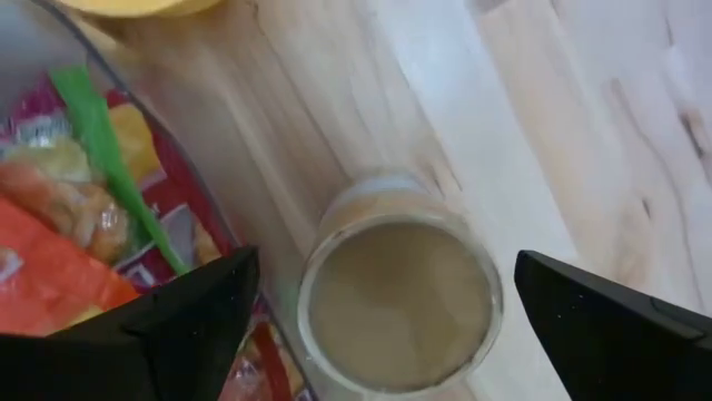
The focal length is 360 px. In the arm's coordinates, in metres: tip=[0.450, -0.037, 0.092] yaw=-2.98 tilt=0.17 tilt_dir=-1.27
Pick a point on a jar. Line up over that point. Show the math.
Jar: at (397, 292)
Where the gripper would land: (391, 263)
Offset right in the image ≈ 0.001 m
Offset up in the image ≈ -0.005 m
Image right, in the arm's axes = (cos(yaw), sin(yaw)) = (cos(-2.98), sin(-2.98)) = (-0.987, -0.161)
Image up, in the arm's axes = (-sin(yaw), cos(yaw)) = (0.161, -0.987)
Move = offset right × image right + offset up × image up = 0.001 × (-0.987, -0.161) + (-0.005) × (0.161, -0.987) = (-0.002, 0.005) m
New position = tip + move = (0.450, -0.037) + (-0.002, 0.005) = (0.448, -0.032) m
Distance to move = √((-0.002)² + 0.005²) = 0.005 m
Lined up before moving (within 0.02 m)? 0.005 < 0.02, so yes
